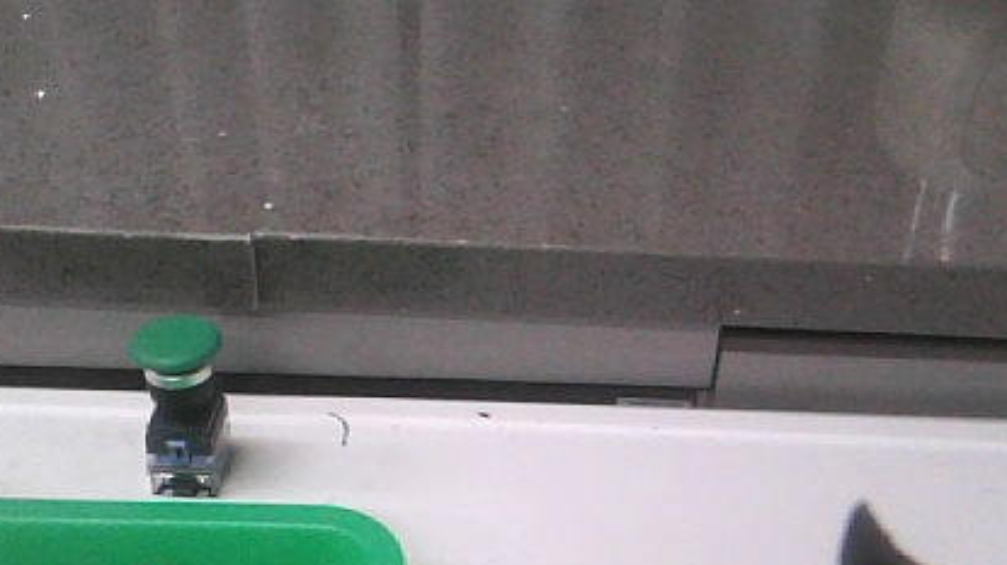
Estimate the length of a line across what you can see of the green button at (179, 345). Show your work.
Actual span ≈ 3.7 cm
Edges: (129, 345), (219, 345)
Apparent span = 219 - 129 = 90 px
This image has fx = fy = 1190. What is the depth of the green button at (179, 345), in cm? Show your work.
Distance from the camera = focal length × actual span / apparent span = 1190 × 3.7 / 90 = 48.9 cm
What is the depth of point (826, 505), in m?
0.55
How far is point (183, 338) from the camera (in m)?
0.51
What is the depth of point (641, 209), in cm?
59.1
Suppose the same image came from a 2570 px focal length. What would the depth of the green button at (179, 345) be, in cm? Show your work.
Distance from the camera = focal length × actual span / apparent span = 2570 × 3.7 / 90 = 105.7 cm
